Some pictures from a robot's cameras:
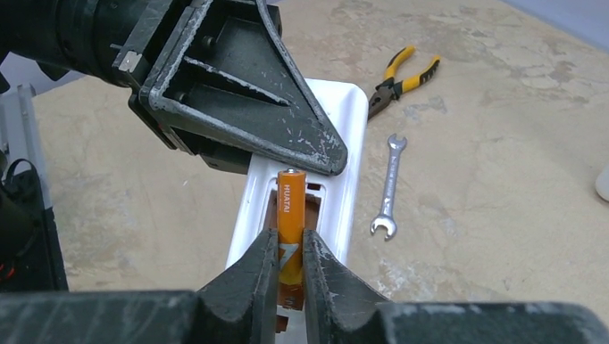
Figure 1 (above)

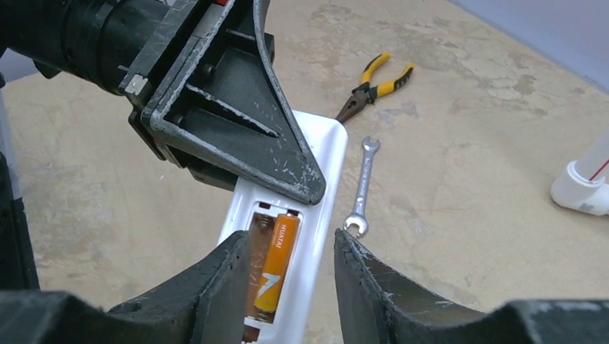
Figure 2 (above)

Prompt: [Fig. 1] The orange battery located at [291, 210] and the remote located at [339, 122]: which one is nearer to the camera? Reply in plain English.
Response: Going with the orange battery.

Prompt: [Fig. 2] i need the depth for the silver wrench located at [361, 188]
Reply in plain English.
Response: Its depth is about 0.424 meters.

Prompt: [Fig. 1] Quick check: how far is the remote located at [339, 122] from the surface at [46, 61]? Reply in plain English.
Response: I get 0.169 meters.

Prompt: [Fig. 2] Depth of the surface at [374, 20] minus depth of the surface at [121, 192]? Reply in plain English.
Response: The surface at [374, 20] is farther by 0.214 meters.

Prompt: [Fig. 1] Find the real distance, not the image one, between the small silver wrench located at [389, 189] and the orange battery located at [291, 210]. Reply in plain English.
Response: Close to 0.282 meters.

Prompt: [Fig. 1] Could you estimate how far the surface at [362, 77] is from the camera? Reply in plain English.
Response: Somewhere near 0.526 meters.

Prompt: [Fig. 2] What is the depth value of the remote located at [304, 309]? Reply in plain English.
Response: Depth: 0.170 meters.

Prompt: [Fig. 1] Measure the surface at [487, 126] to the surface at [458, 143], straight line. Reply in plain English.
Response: Close to 0.045 meters.

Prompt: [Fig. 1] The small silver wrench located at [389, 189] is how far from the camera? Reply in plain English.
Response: Its depth is about 0.406 meters.

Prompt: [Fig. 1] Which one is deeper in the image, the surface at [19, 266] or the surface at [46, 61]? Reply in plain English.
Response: The surface at [19, 266] sits farther back.

